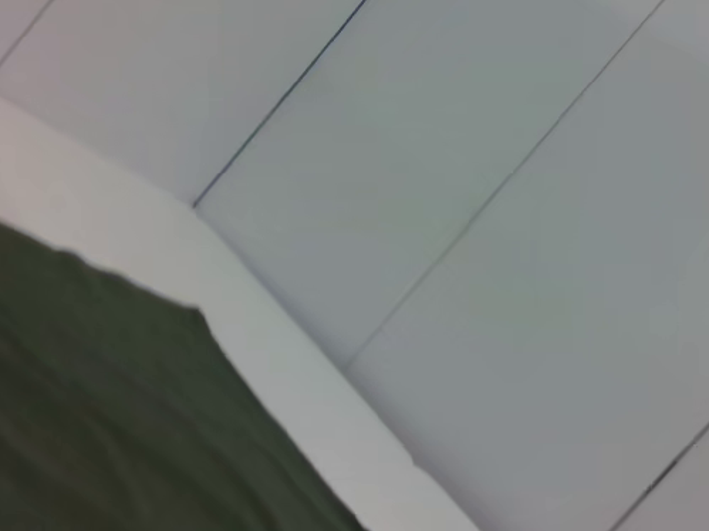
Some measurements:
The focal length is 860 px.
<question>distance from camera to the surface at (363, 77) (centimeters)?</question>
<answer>124.2 cm</answer>
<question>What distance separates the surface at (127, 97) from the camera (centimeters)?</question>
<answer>116.2 cm</answer>
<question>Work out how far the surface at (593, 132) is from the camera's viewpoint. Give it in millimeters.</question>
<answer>1066 mm</answer>
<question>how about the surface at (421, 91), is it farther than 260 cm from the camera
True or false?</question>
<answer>false</answer>
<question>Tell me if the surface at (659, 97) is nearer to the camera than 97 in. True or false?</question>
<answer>true</answer>
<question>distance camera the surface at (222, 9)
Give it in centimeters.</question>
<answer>116.5 cm</answer>
